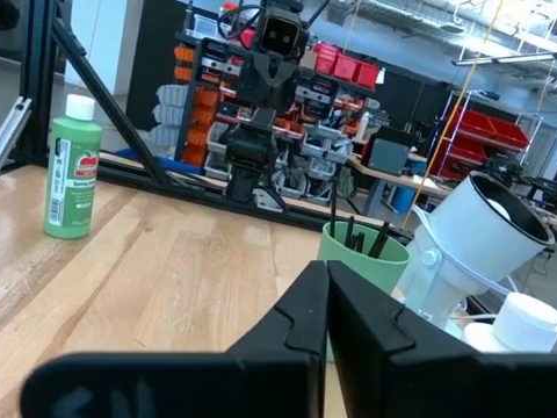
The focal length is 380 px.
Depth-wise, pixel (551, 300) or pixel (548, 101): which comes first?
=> For pixel (551, 300) versus pixel (548, 101), closer to the camera is pixel (551, 300).
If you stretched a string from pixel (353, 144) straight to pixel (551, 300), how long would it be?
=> The distance of pixel (353, 144) from pixel (551, 300) is about 236 cm.
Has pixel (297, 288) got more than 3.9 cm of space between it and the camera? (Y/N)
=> Y
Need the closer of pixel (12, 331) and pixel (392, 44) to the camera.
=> Measured from the camera, the closer of pixel (12, 331) and pixel (392, 44) is pixel (12, 331).
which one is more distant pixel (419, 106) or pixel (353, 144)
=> Between pixel (419, 106) and pixel (353, 144), the greater distance from the camera belongs to pixel (419, 106).
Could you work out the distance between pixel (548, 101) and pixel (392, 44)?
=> As the crow flies, pixel (548, 101) to pixel (392, 44) is 220 cm.
